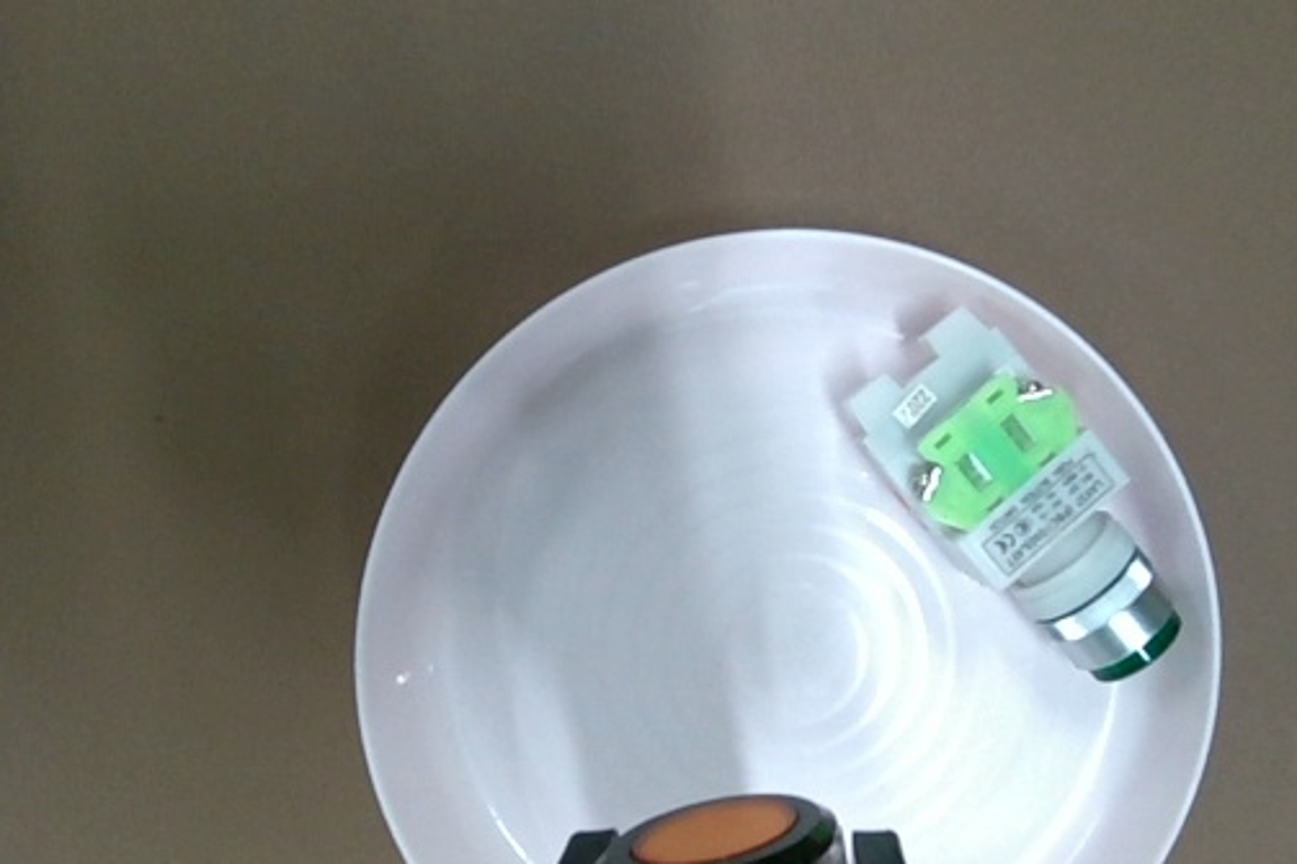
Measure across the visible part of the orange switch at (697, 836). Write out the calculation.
Actual span ≈ 2.3 cm
Edges: (632, 851), (796, 815)
Span in pixels = √((796 − 632)² + (851 − 815)²) = 168 px
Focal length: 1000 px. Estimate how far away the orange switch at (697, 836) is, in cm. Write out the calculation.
Depth = focal length × actual span / span in pixels = 1000 × 2.3 / 168 = 13.7 cm
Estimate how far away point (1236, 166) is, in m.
0.227
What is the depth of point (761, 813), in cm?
13.9
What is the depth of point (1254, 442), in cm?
23.4
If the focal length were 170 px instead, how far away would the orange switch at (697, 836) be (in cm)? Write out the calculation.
Depth = focal length × actual span / span in pixels = 170 × 2.3 / 168 = 2.3 cm
